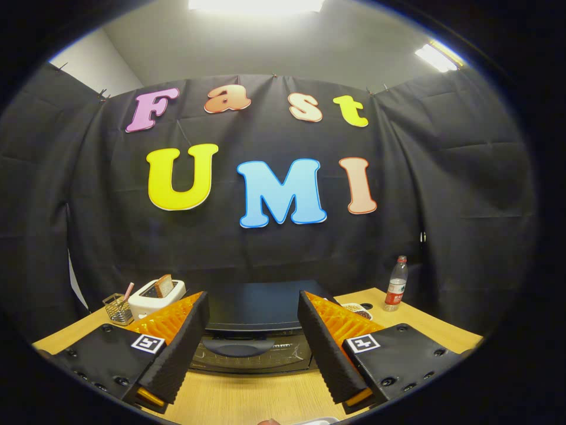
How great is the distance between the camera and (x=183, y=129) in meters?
0.694

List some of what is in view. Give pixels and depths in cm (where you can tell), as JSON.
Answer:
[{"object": "white pop-up toaster", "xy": [152, 298], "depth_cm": 32.1}, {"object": "small wire basket", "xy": [118, 308]}, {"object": "curved handle", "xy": [237, 347]}, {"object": "plastic bottle", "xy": [396, 284], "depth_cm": 48.6}, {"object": "toaster oven", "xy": [253, 330]}]

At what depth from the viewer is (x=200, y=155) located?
695 mm

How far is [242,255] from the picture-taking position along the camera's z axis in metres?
0.693

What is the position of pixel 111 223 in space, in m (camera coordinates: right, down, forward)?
(-0.728, 0.051, 0.560)

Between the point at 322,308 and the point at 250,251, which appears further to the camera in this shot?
the point at 250,251

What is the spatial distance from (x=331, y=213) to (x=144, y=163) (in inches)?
33.36

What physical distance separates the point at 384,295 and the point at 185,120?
49.25 inches

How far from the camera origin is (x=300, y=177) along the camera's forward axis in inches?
30.75

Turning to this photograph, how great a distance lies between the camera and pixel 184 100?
709 mm

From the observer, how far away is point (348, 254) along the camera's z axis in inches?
31.38

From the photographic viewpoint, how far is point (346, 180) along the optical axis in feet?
2.739

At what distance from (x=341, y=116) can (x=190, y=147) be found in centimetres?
80.6

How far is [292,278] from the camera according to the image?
730 mm

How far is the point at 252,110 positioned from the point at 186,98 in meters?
0.365

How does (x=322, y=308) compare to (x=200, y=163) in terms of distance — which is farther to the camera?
(x=200, y=163)

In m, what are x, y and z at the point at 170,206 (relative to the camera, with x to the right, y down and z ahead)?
(-0.434, -0.027, 0.643)

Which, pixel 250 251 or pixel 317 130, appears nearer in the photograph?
pixel 250 251
